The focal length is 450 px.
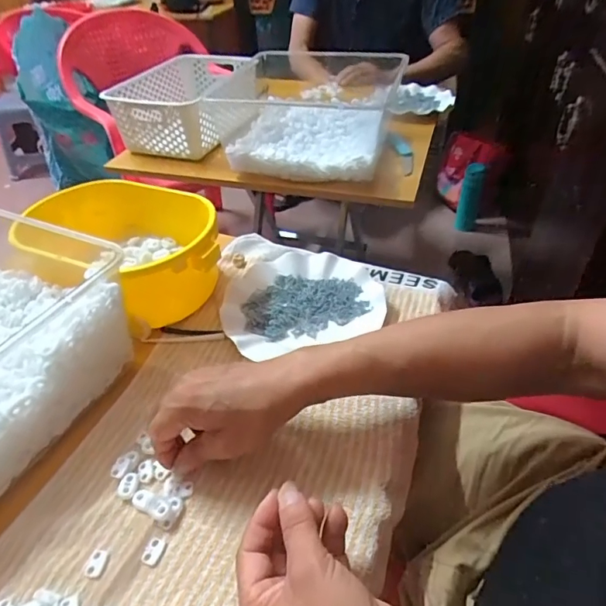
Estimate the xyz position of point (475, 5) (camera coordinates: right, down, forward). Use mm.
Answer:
(659, -1136, 1735)

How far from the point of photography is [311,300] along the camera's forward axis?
1.771ft

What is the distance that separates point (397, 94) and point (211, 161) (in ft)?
1.575

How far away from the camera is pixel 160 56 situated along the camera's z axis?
1.456m

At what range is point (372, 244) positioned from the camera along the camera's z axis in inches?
65.60

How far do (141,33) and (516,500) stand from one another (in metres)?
1.580

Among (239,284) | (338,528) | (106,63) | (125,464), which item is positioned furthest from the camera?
(106,63)

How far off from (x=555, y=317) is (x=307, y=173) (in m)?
0.525

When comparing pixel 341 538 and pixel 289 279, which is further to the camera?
pixel 289 279

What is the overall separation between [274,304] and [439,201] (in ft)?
4.207

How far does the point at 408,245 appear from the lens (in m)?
1.641

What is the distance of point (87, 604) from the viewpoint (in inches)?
12.70

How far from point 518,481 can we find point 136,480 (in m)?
0.348

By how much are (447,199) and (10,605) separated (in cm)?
164.9

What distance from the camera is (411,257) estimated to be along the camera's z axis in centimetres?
168.4

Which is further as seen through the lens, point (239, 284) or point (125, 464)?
point (239, 284)

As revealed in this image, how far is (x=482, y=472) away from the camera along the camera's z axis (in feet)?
1.466

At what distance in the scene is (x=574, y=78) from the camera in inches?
38.80

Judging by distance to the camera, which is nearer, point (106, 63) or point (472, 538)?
point (472, 538)

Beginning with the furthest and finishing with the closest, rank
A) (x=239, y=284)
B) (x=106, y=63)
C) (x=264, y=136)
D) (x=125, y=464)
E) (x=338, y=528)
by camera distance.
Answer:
(x=106, y=63)
(x=264, y=136)
(x=239, y=284)
(x=125, y=464)
(x=338, y=528)

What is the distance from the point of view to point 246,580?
285mm

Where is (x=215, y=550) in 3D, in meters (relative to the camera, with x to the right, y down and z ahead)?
(-0.067, 0.190, 0.348)

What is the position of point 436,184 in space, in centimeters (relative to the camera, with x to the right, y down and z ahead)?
(48.2, -42.6, 163.7)
